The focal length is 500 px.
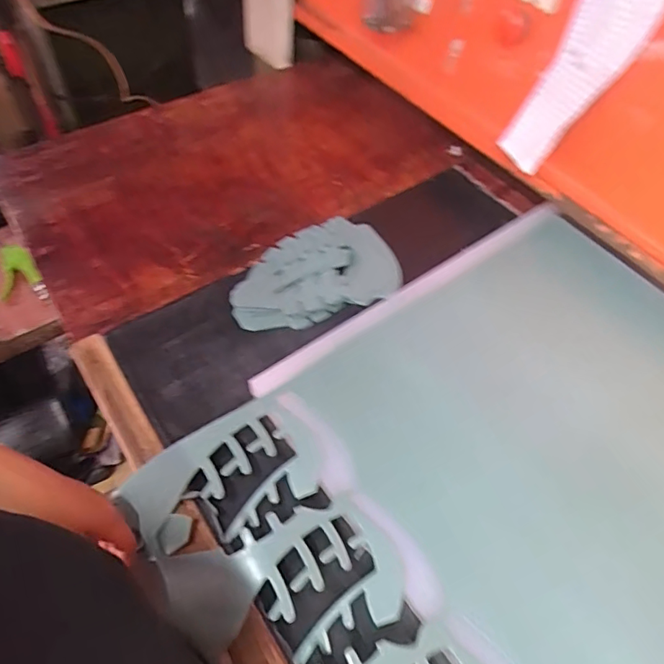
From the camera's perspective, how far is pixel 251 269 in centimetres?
63.8

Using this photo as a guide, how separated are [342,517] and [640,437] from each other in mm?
404

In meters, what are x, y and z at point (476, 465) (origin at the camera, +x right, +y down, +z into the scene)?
(0.186, 0.172, 0.639)

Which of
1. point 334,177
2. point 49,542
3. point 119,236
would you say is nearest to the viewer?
point 49,542

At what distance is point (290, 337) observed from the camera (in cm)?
59.9

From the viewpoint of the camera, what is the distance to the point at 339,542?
44.0 cm

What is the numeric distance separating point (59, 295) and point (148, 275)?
4.49 inches

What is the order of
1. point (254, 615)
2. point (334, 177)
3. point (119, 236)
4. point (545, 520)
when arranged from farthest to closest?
1. point (334, 177)
2. point (119, 236)
3. point (545, 520)
4. point (254, 615)

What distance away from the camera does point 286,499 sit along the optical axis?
476mm

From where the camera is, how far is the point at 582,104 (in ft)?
1.810

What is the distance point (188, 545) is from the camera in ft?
1.450

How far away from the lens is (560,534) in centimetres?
60.8

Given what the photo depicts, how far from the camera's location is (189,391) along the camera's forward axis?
21.76 inches

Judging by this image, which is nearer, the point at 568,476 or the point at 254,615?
the point at 254,615

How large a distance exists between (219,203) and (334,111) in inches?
11.69

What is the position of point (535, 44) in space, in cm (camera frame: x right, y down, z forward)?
(24.3, -34.3, 59.2)

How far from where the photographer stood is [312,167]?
0.790m

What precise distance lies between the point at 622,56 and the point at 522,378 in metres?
0.371

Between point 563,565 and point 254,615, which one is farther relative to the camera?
point 563,565

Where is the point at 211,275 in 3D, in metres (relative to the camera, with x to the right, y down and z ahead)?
(-0.158, -0.074, 0.655)

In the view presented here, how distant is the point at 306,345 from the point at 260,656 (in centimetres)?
30.0

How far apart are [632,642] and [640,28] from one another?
639 millimetres

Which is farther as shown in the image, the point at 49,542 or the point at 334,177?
the point at 334,177
